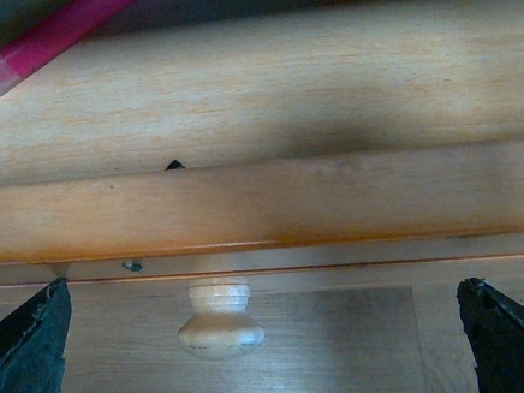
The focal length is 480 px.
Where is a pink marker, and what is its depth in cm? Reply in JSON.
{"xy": [65, 21], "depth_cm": 20.9}
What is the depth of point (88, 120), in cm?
20.2
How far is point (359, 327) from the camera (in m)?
0.436
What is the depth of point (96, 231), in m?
0.090
